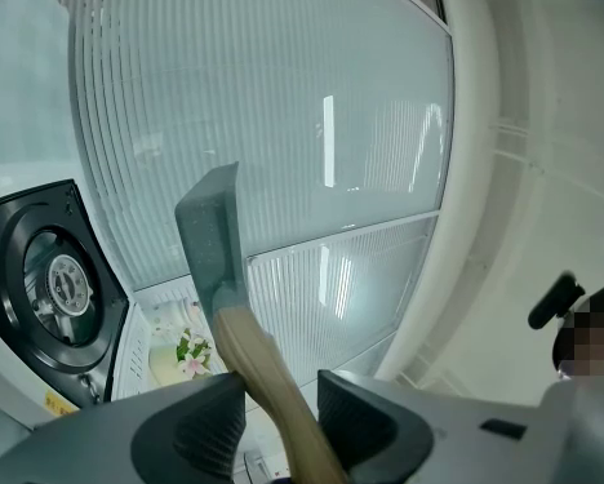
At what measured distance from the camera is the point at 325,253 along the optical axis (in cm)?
77.3

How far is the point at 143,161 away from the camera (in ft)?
1.238

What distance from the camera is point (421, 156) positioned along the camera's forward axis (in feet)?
2.896

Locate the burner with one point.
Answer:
(66, 283)

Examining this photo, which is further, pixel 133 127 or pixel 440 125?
pixel 440 125

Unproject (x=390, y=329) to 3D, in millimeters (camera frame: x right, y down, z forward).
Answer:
(795, 747, 1533)

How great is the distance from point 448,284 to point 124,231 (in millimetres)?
2649

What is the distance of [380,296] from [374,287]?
0.418ft

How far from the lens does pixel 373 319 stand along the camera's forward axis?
1250 mm

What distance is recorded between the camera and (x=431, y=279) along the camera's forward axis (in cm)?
149.8

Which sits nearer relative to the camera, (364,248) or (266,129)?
(266,129)

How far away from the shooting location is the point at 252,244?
595 millimetres

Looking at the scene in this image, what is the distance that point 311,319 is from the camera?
88.8cm

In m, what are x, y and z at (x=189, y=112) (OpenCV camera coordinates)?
(-0.261, -0.323, 0.395)

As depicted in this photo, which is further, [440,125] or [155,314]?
[440,125]

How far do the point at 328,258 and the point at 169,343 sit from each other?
0.637 metres

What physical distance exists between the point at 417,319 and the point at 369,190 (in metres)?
1.674

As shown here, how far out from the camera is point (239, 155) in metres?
0.493
